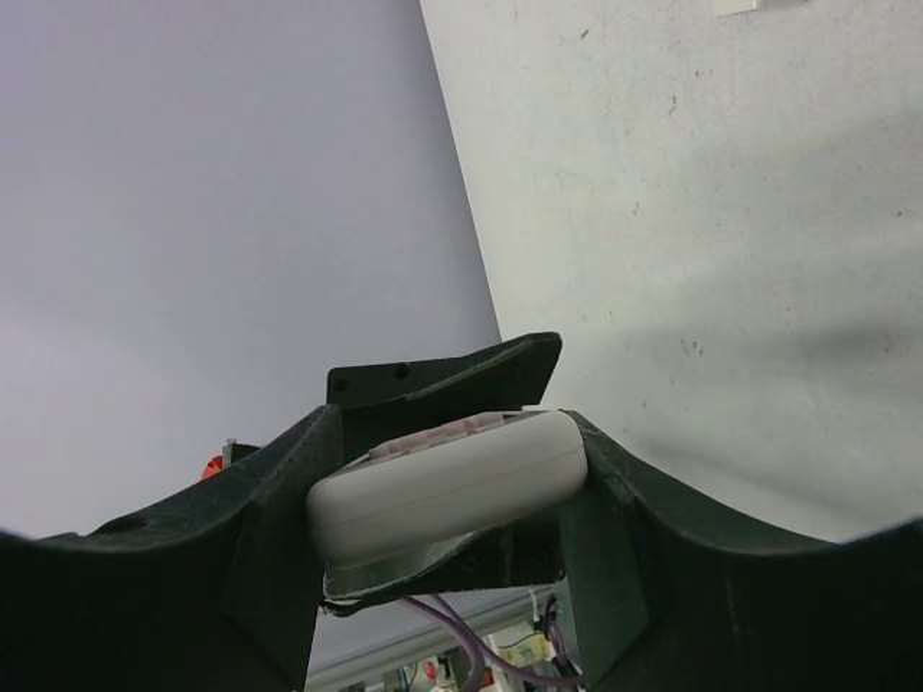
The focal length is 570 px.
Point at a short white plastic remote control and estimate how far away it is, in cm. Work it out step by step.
Pixel: (479, 472)
Opposite edges: (311, 521), (582, 442)
Span in pixels = sqrt((582 - 311)^2 + (521 - 442)^2) = 282 px
Actual span ≈ 5.2 cm
Distance from the camera = focal length * actual span / span in pixels = 570 * 5.2 / 282 = 10.5 cm
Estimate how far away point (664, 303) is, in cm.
38.9
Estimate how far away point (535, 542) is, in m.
0.23
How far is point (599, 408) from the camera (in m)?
0.54
